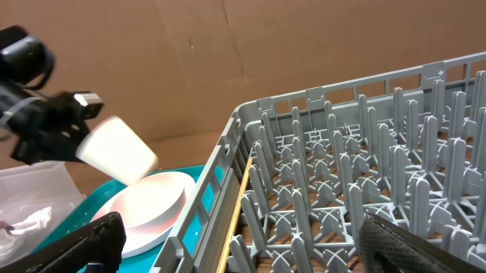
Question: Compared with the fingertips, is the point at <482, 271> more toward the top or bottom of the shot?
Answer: bottom

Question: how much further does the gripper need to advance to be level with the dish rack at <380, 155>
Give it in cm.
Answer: roughly 21.2 cm

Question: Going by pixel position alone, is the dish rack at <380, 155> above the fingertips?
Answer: yes

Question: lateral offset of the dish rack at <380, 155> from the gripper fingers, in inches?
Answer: 7.2 in right

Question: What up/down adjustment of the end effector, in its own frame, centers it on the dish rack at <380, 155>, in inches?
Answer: 3.4 in down

